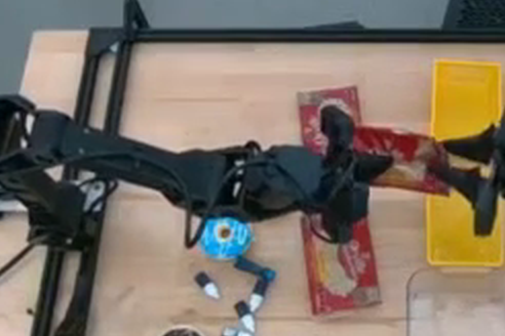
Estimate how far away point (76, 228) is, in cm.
92.3
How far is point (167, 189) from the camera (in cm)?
74.4
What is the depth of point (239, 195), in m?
0.74
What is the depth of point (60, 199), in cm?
89.1
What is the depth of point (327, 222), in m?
0.87
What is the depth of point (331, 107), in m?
0.81
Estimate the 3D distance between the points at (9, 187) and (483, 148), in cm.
58.2
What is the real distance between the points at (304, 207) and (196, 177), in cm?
14.1
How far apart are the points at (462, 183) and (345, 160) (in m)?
0.15
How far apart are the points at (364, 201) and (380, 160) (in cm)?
9.6
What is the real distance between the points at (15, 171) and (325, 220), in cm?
37.6
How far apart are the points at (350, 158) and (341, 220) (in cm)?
8.3
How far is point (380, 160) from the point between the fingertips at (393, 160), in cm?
3.1
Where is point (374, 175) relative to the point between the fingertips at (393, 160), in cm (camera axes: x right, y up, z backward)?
-2.6, -1.8, 2.2
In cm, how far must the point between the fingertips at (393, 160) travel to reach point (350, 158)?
8.2
